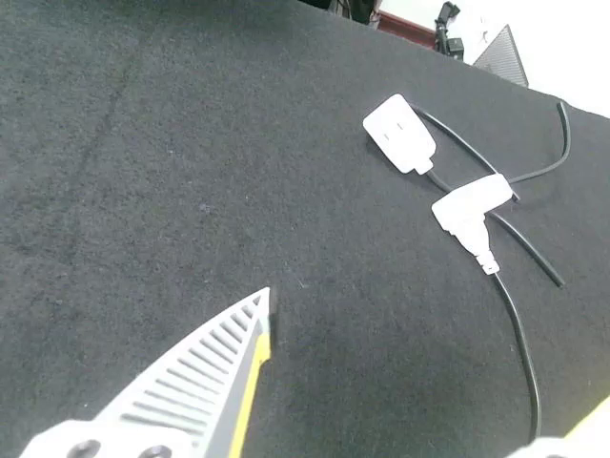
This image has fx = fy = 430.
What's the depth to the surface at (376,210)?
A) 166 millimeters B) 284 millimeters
B)
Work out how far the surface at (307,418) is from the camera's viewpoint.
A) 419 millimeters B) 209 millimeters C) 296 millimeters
B)
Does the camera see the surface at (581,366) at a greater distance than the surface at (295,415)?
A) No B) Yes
B)
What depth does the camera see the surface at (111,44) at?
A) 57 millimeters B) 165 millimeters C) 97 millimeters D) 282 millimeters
D)
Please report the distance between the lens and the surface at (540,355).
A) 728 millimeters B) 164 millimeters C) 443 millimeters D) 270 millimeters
D)
